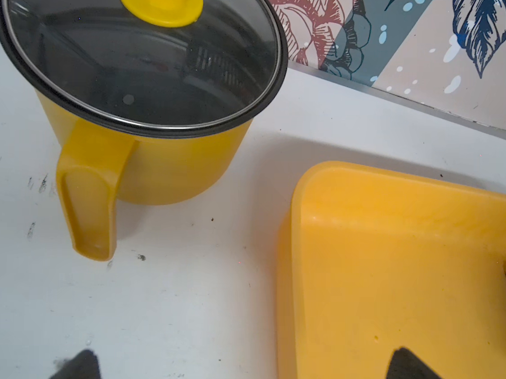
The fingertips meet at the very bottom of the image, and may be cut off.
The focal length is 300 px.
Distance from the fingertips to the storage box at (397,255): 270 millimeters.
